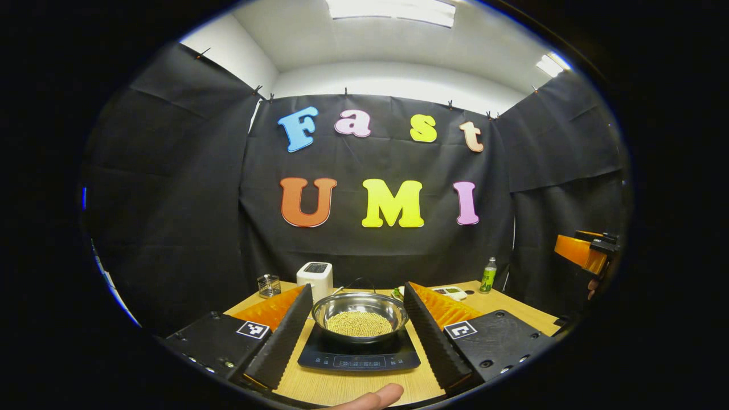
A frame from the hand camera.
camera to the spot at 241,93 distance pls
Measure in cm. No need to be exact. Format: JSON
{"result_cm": 80}
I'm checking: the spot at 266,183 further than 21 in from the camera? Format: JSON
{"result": true}
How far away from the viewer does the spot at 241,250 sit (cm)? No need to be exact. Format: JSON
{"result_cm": 83}
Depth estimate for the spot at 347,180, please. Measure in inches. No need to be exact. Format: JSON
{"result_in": 39}
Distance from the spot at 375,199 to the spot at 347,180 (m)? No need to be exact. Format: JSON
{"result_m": 0.19}
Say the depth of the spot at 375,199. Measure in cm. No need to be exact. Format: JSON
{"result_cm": 97}
